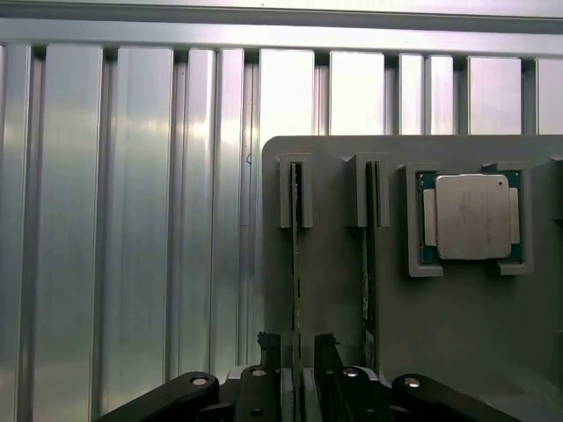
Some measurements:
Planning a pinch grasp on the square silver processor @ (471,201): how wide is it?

3.8 cm

